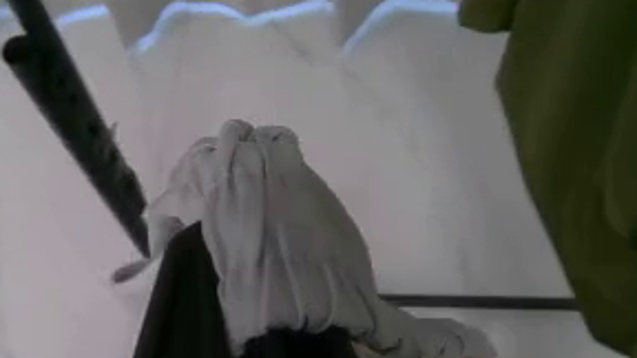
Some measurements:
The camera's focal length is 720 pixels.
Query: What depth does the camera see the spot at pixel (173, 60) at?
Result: 145.2 cm, roughly.
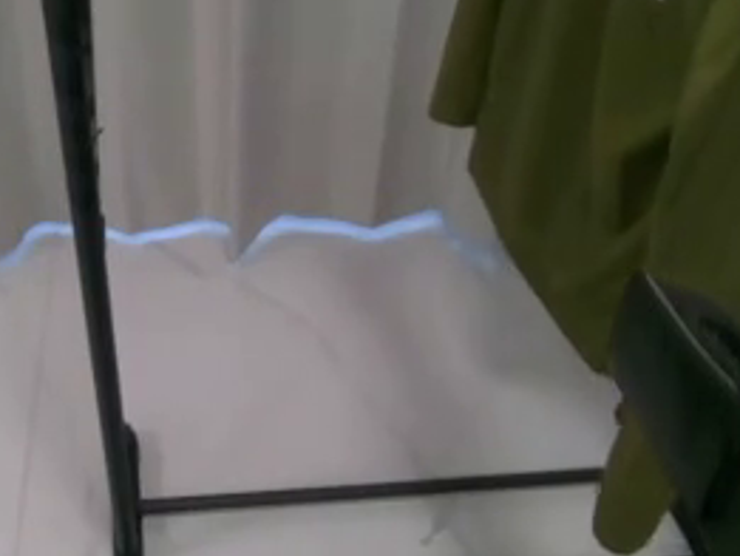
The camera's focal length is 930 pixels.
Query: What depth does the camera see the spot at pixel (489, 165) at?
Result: 101.6 cm, roughly.
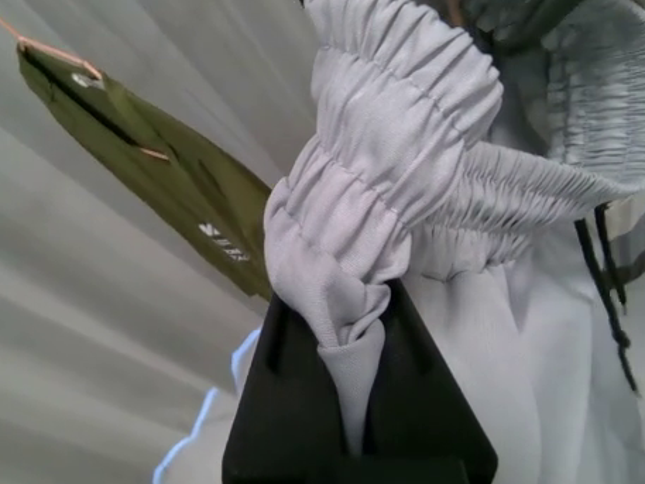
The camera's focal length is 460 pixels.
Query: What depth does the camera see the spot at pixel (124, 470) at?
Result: 128.6 cm, roughly.
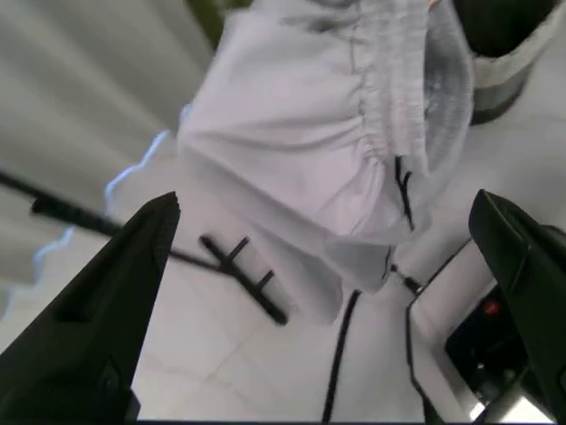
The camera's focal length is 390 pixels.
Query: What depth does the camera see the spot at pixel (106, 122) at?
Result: 134.7 cm, roughly.
